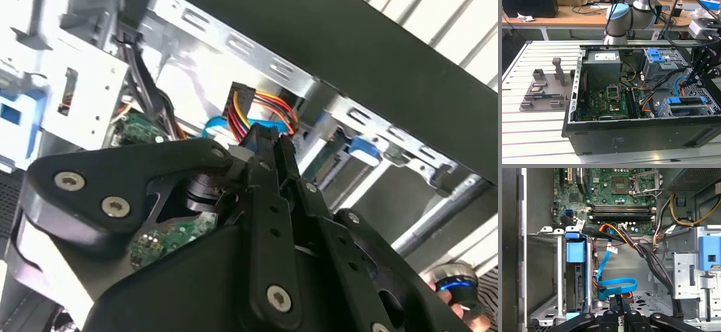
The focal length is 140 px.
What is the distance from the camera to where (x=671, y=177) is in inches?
10.48

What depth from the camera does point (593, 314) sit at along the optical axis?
0.351 feet

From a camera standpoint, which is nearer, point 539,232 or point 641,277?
point 539,232

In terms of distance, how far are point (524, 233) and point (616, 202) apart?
0.724 ft

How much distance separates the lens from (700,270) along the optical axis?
0.18 m

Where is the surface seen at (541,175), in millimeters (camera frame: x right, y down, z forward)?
(-128, -139, 245)

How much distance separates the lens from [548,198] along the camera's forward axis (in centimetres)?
28.6

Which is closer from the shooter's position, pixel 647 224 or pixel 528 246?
pixel 528 246

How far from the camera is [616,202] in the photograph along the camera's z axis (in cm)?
32.5

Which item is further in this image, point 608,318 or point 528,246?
point 528,246

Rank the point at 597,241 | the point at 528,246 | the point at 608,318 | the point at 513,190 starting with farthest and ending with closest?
the point at 597,241 → the point at 528,246 → the point at 513,190 → the point at 608,318

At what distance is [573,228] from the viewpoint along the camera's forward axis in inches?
7.15

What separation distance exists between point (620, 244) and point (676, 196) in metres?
0.19

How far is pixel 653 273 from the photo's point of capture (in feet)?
0.73

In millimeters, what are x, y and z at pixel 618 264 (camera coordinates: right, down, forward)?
(19, 31, 341)

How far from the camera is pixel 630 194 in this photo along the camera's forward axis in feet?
1.07

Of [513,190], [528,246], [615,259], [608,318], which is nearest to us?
[608,318]

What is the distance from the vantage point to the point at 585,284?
191mm

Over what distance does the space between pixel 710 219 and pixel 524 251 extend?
1.141ft

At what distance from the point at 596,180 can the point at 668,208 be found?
188mm

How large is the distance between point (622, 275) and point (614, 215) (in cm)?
14.6

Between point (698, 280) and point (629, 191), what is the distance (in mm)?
244

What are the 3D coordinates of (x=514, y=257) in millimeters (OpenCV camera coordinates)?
(-114, 7, 159)
